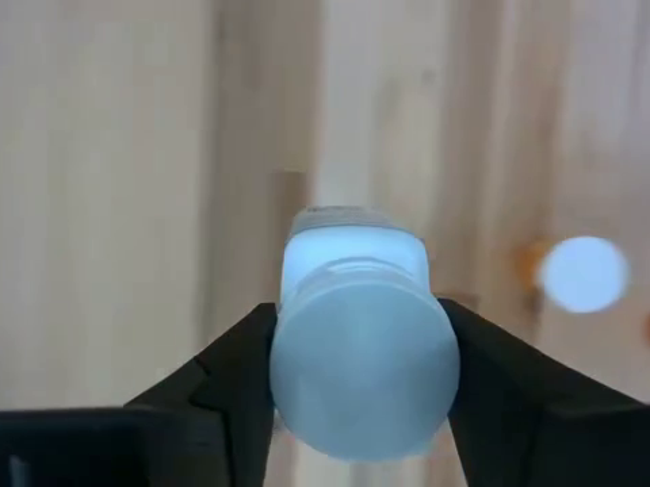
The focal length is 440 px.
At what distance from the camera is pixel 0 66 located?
0.372 meters

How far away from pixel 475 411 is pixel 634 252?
30.2cm

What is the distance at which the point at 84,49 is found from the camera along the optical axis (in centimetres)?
36.1

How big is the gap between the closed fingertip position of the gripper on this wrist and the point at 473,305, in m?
0.244

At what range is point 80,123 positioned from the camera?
1.196ft

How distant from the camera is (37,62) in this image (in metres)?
0.368

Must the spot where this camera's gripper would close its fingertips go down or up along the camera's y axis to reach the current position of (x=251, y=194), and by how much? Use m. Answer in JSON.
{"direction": "up", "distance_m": 0.059}

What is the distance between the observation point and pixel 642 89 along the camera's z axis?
1.015 feet

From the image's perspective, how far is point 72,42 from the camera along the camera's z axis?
1.190 ft

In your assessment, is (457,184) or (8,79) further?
(8,79)

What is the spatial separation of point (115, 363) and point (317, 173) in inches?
9.29

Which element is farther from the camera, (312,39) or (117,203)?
(117,203)

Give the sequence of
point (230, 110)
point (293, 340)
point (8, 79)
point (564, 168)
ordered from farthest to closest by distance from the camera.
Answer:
point (8, 79) → point (230, 110) → point (564, 168) → point (293, 340)

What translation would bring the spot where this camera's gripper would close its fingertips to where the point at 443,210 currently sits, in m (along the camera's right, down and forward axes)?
(0.081, -0.045, 0.220)

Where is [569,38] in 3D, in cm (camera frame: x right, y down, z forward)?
(17.2, -14.5, 31.4)

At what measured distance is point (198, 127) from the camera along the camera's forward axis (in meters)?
0.351

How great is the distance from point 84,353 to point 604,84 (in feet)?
1.507

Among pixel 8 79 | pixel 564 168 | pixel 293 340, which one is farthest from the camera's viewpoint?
pixel 8 79

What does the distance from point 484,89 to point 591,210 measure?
115 millimetres

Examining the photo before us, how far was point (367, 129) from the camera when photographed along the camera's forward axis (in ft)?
1.096

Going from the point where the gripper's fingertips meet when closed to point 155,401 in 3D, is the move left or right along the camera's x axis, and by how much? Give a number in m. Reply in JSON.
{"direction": "left", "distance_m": 0.030}

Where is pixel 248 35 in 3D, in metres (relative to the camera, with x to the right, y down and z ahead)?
(-0.061, -0.163, 0.343)

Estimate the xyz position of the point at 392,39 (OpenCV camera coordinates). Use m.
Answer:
(0.050, -0.152, 0.329)

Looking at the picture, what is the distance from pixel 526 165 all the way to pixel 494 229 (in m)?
0.050

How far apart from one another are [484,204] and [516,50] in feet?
0.369

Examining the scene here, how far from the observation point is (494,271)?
326 millimetres

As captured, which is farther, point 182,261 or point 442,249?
point 182,261
